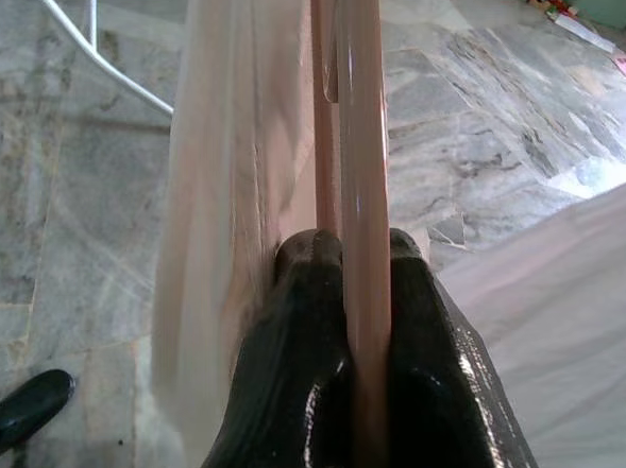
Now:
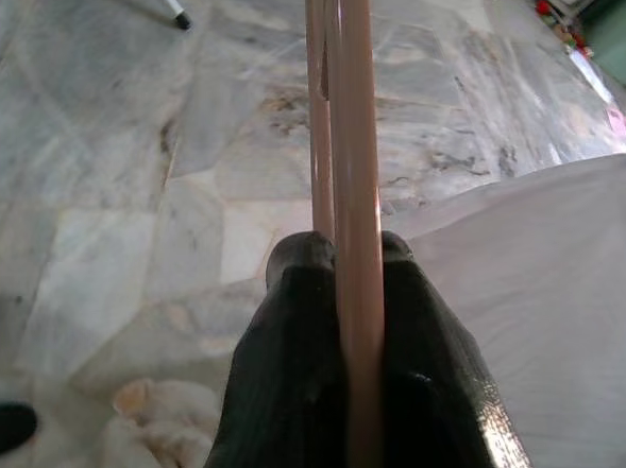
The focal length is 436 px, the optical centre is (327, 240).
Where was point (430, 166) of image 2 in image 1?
[461, 177]
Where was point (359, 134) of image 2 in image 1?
moved
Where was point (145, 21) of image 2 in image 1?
[155, 138]
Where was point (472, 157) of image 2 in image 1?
[498, 154]
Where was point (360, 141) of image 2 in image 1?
moved
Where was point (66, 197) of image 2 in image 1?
[134, 328]
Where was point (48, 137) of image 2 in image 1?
[102, 276]
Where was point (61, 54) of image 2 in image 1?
[92, 195]
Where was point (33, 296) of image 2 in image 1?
[133, 435]
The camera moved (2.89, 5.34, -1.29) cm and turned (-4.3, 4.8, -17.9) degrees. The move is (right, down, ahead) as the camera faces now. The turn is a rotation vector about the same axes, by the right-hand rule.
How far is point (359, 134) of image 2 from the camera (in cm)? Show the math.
Same point in image 1: it moved, so can't triangulate
Depth ≈ 6.4 cm
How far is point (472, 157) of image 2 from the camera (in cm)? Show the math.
Same point in image 1: (498, 154)
Lens distortion: small
Corrected for the turn = (498, 154) rotated by (4.3, -4.8, 17.9) degrees = (482, 174)
Shift in y = 174 - 157 = 17 px
Pixels from centre = 174 - 240 = -66 px
Depth = (focal length · move down - pixels from centre · move ahead) / shift = (436 · 5.34 - (-66) · (-1.29)) / 17 = (2328.24 - 85.14) / 17 = 2243.1 / 17 = 131.9 cm
